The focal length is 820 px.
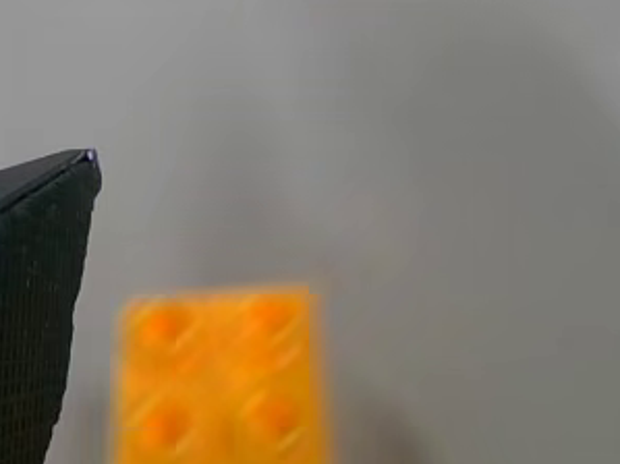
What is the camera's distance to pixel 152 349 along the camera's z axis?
13.3cm

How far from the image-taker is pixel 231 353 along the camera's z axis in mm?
133

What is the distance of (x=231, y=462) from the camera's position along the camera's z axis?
12.5 cm

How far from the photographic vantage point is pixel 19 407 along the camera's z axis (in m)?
0.08

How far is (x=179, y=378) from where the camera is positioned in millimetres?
131

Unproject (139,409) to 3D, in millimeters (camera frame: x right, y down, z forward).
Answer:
(-26, 27, 128)

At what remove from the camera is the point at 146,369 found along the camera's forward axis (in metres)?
0.13

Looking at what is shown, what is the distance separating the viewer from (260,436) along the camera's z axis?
126mm

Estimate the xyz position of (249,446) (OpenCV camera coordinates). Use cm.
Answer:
(-0.9, 3.1, 12.6)

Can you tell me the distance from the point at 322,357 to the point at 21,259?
95 millimetres

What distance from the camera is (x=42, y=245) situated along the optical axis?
0.271 feet

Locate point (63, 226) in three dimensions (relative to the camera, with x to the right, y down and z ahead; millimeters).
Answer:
(-27, -1, 90)

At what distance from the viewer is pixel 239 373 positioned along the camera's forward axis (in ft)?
0.43
